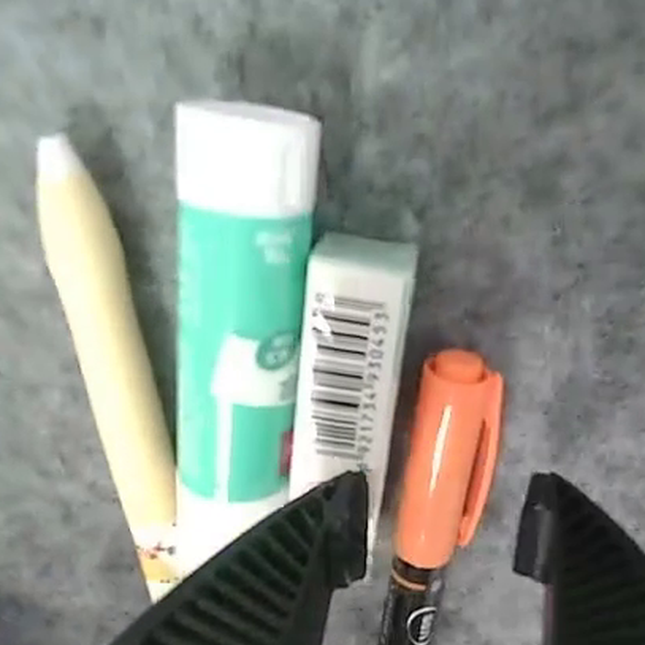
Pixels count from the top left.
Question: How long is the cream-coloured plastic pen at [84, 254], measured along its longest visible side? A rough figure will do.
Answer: 78 mm

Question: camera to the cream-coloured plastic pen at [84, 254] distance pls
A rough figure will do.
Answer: 120 mm

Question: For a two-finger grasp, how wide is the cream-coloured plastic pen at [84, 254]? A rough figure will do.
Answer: 11 mm

